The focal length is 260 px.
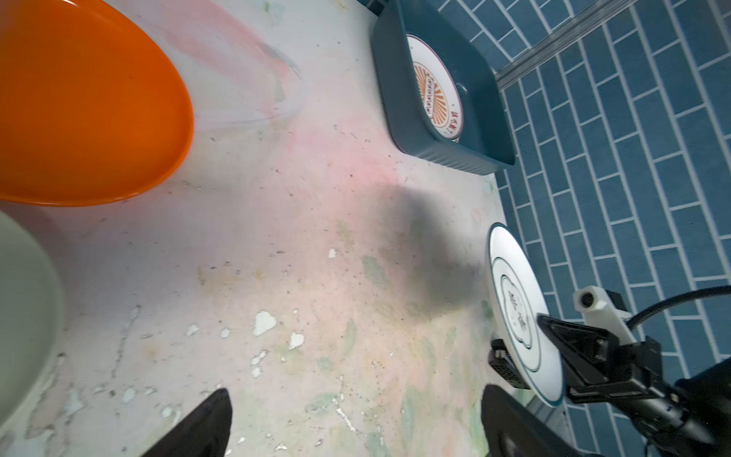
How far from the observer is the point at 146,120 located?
0.649 ft

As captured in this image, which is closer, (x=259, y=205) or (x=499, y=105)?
(x=259, y=205)

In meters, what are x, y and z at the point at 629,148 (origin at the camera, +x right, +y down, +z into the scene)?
(0.562, -0.196, 0.526)

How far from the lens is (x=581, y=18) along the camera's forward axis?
559 mm

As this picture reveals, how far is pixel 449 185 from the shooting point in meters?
0.494

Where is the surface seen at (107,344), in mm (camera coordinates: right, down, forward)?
(-160, 56, 164)

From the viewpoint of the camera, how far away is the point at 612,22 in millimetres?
540

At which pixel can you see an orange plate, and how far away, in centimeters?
(79, 111), 17.6 centimeters

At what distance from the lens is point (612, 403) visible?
265 millimetres

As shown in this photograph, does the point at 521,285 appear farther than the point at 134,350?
Yes

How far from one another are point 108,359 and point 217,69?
0.244m

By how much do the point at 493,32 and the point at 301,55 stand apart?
0.498m

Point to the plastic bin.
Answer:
(399, 118)

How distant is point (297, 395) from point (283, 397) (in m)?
0.014

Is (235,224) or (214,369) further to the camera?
(235,224)

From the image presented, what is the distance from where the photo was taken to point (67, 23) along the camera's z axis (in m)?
0.178

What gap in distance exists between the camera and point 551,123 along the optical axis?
2.046ft

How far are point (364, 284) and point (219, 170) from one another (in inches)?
7.36

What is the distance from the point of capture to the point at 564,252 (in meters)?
0.612
